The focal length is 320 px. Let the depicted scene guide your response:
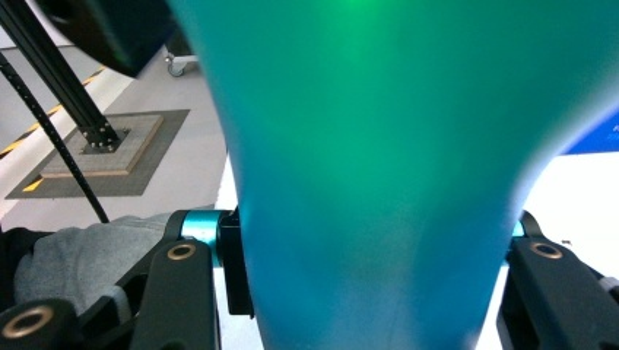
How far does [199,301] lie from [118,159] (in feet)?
5.31

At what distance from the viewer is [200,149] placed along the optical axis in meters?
1.47

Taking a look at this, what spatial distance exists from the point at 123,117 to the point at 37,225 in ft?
2.25

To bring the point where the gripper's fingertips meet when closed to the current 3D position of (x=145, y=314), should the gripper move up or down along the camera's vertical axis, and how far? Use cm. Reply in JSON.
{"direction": "down", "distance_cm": 1.8}

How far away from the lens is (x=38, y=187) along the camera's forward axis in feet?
4.63

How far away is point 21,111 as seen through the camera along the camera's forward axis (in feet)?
6.48

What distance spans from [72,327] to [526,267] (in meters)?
0.09

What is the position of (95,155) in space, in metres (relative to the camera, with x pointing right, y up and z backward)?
(-1.001, 0.090, -1.478)

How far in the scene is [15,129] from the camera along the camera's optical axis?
1.82 metres

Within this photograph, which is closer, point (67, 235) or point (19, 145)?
point (67, 235)

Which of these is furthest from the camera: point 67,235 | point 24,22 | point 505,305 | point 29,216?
point 29,216

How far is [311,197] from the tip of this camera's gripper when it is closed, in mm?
60

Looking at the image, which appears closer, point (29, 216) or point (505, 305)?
point (505, 305)

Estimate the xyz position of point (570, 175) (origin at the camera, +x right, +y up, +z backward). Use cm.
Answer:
(20.9, -0.1, -25.2)

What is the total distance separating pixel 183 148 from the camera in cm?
148.7

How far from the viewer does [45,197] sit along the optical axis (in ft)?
4.45

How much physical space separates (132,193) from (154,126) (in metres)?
0.44

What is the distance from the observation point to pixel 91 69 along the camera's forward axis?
7.161 ft

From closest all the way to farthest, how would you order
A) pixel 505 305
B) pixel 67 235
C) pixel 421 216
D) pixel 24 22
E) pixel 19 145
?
pixel 421 216, pixel 505 305, pixel 67 235, pixel 24 22, pixel 19 145

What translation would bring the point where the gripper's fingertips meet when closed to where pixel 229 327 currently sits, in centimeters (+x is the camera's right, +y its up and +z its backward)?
(-5.8, -8.8, -8.3)

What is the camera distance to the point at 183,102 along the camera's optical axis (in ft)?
5.88

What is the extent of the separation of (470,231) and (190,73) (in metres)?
2.26

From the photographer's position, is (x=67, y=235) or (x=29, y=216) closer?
(x=67, y=235)

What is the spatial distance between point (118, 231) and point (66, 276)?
2.33 inches

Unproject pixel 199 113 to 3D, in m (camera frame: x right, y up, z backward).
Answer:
(-0.588, 0.330, -1.699)

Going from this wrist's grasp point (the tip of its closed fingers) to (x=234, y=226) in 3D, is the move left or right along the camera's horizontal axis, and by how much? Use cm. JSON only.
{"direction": "left", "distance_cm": 2.9}

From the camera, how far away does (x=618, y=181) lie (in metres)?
0.24
